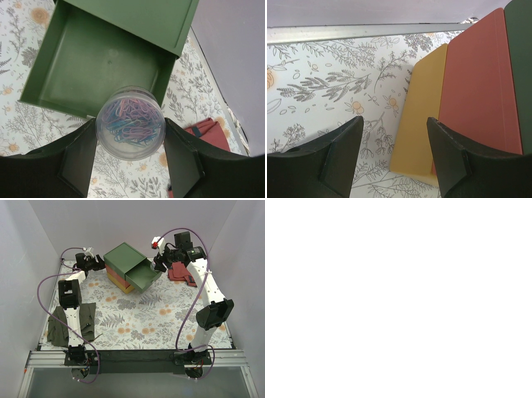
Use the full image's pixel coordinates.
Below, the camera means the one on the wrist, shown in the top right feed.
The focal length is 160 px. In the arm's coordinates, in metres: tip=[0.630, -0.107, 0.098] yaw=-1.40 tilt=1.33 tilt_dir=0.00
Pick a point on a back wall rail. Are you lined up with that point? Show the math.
Back wall rail: at (370, 32)
Going straight down, the gripper lands at: (362, 133)
Offset right in the picture ≈ 0.002 m
Offset up in the picture ≈ 0.175 m
Picture right, in the arm's axes = (cos(yaw), sin(yaw)) = (cos(-1.40), sin(-1.40)) = (0.170, -0.985)
Picture up, in the arm's axes = (-sin(yaw), cos(yaw)) = (0.985, 0.170)
Move = offset right × picture right + offset up × picture up = 0.002 × (0.170, -0.985) + 0.175 × (0.985, 0.170) = (0.173, 0.028) m
New position = tip + move = (0.630, -0.107) + (0.173, 0.028) = (0.803, -0.079) m
Distance to move = √(0.173² + 0.028²) = 0.175 m
Lined up (within 0.02 m)? 0.175 ≥ 0.02, so no
